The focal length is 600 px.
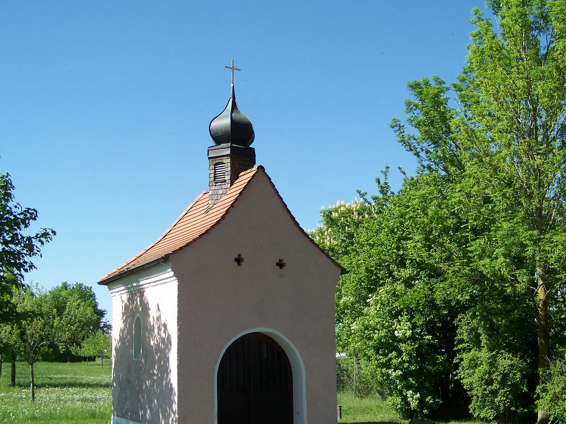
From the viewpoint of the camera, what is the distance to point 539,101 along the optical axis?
16.8 metres

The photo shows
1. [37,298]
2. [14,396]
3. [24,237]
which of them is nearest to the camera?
[24,237]

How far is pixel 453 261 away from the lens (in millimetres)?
18075

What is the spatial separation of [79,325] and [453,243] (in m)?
29.6

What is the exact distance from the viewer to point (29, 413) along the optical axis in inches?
776

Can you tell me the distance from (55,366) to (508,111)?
56.9 meters

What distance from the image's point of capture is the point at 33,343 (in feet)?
83.8

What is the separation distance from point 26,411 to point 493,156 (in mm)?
17116

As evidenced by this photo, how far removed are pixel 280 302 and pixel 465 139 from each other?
321 inches

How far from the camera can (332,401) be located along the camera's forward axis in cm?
1405

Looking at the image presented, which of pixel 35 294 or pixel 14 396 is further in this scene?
pixel 35 294

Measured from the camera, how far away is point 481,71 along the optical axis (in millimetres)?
18025

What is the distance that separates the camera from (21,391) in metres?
29.6

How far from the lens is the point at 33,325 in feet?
82.9

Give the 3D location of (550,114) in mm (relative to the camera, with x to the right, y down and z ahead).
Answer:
(7736, -2823, 17283)

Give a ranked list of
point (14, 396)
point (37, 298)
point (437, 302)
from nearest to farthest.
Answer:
point (437, 302) < point (14, 396) < point (37, 298)

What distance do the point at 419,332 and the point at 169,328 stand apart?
379 inches

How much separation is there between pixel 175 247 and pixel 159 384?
3.08m

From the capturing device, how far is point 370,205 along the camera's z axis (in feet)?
98.3

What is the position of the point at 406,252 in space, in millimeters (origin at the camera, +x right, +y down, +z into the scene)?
(4119, 1352, 19883)

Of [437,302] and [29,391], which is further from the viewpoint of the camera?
[29,391]

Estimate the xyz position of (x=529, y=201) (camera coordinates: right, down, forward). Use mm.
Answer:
(7060, -300, 17053)

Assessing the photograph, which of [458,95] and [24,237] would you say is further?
[458,95]
